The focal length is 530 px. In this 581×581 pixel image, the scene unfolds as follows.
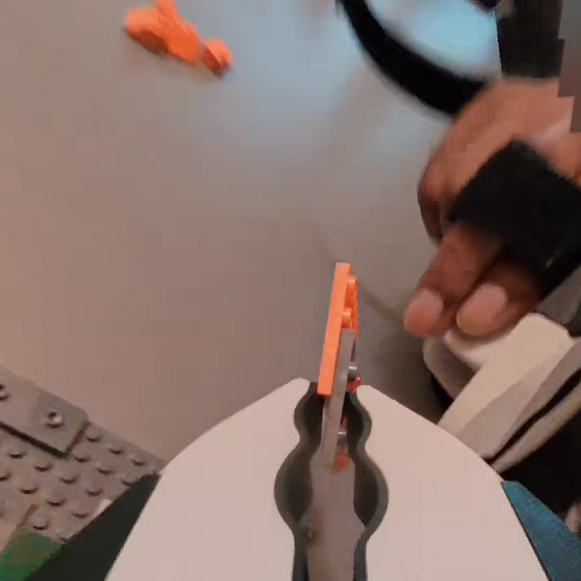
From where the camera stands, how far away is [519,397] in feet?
0.479

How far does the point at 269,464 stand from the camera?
0.306 feet

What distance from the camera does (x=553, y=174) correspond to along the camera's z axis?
158 millimetres

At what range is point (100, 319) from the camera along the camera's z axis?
206 millimetres

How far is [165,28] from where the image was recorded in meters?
0.318

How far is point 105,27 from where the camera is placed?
0.307 metres

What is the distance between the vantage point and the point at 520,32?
0.837 meters

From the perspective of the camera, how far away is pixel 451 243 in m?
0.175

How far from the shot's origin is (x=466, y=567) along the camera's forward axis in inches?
2.66
